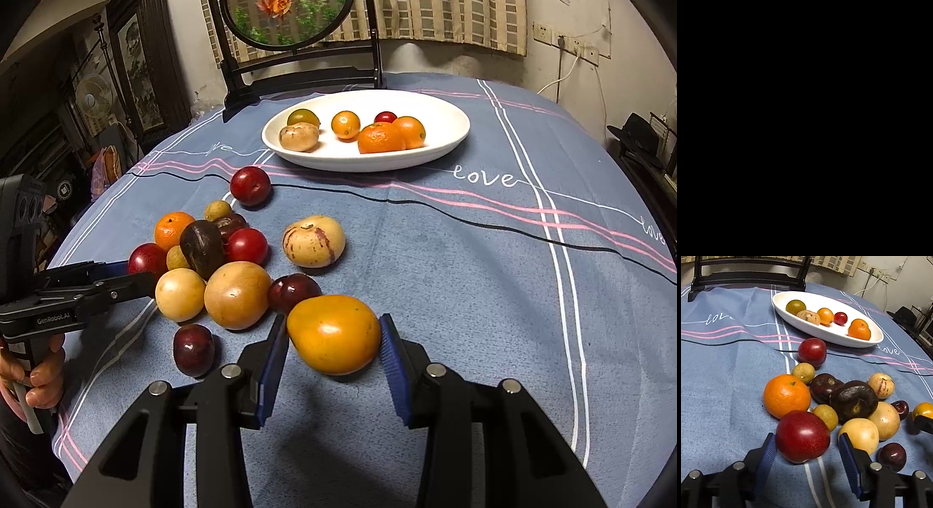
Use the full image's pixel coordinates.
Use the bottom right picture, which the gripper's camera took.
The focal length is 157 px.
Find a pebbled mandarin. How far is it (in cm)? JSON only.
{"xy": [786, 395], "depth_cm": 13.0}
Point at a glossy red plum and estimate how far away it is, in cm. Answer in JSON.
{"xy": [803, 436], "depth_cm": 10.5}
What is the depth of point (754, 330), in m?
0.23
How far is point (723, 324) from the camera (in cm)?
21.2
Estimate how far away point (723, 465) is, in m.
0.10
